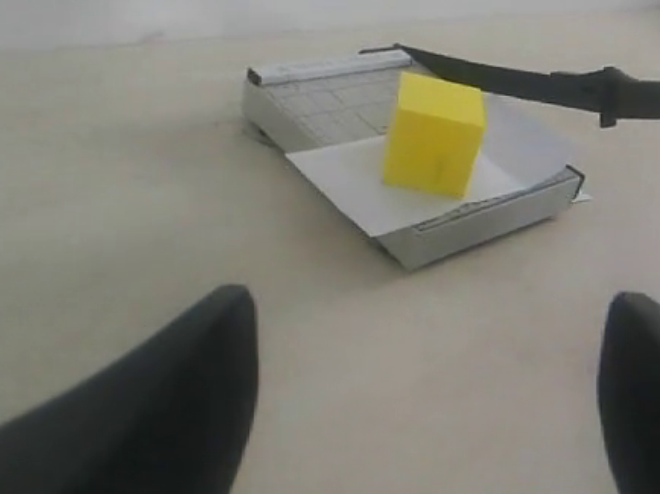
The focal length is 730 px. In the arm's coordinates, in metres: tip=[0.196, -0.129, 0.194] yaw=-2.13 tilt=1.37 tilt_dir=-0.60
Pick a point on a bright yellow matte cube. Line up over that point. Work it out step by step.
Bright yellow matte cube: pixel (435, 133)
Going straight down, the gripper lands: below the picture
Gap right in the picture ≈ 0.038 m
Gap up in the picture ≈ 0.342 m
Picture right, in the arm's axes = (cos(yaw), sin(yaw)) = (cos(-2.13), sin(-2.13)) = (-0.531, -0.848)
Picture up, in the arm's axes = (-sin(yaw), cos(yaw)) = (0.848, -0.531)
Move = gap right · picture right + gap up · picture up = 0.038 · (-0.531, -0.848) + 0.342 · (0.848, -0.531) = (0.270, -0.214) m
Target = tip + move = (0.196, -0.129) + (0.270, -0.214) = (0.466, -0.343) m
Distance to move = √(0.270² + (-0.214)²) = 0.345 m
Lined up to begin with (within 0.02 m)? 0.345 ≥ 0.02, so no
